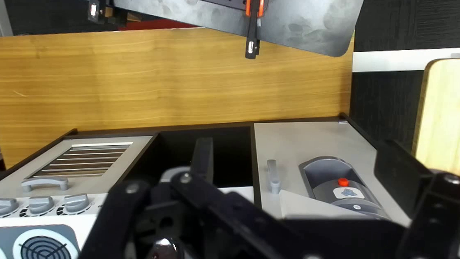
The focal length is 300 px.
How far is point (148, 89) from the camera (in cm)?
98.1
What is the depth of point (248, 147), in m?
0.963
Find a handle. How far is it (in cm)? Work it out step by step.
Position in the image: (52, 180)
Edge pixels: (21, 184), (67, 183)
Size in pixels = sqrt((67 - 21)^2 + (184 - 183)^2) = 46 px
Physical size: about 9.8 cm
Distance = focal length * physical size / size in pixels = 300 * 9.8 / 46 = 63.9 cm
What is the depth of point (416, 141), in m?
0.663
